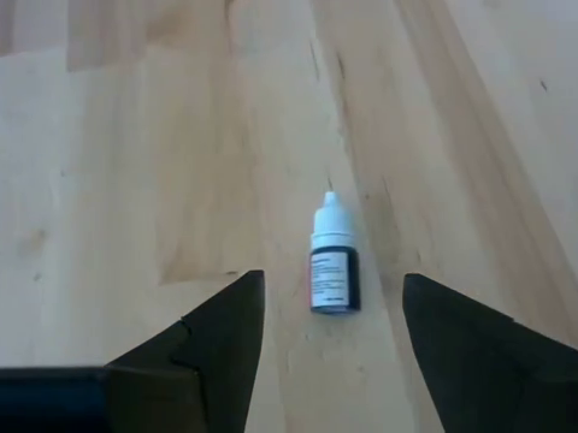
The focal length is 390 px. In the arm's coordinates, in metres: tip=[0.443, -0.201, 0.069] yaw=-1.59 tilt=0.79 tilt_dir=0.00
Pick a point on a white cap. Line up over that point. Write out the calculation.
White cap: at (332, 235)
Spot straight below the gripper: (330, 313)
Error right in the image: about 0.001 m
Error up in the image: about 0.029 m
Image right, in the arm's axes = (cos(yaw), sin(yaw)) = (cos(-1.59), sin(-1.59)) = (-0.019, -1.000)
Image up, in the arm's axes = (-sin(yaw), cos(yaw)) = (1.000, -0.019)
Move = error right * image right + error up * image up = 0.001 * (-0.019, -1.000) + 0.029 * (1.000, -0.019) = (0.029, -0.002) m
New position = tip + move = (0.443, -0.201) + (0.029, -0.002) = (0.472, -0.203) m
Length of the move = sqrt(0.029^2 + (-0.002)^2) = 0.029 m
Already lined up (within 0.02 m)? 0.029 >= 0.02, so no
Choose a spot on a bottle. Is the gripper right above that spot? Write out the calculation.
Bottle: at (335, 276)
Spot straight below the gripper: (330, 313)
Error right in the image: about 0.002 m
Error up in the image: about 0.013 m
Image right, in the arm's axes = (cos(yaw), sin(yaw)) = (cos(-1.59), sin(-1.59)) = (-0.019, -1.000)
Image up, in the arm's axes = (-sin(yaw), cos(yaw)) = (1.000, -0.019)
Move = error right * image right + error up * image up = 0.002 * (-0.019, -1.000) + 0.013 * (1.000, -0.019) = (0.013, -0.002) m
New position = tip + move = (0.443, -0.201) + (0.013, -0.002) = (0.456, -0.203) m
Length of the move = sqrt(0.013^2 + (-0.002)^2) = 0.013 m
Lined up (within 0.02 m)? 0.013 < 0.02, so yes
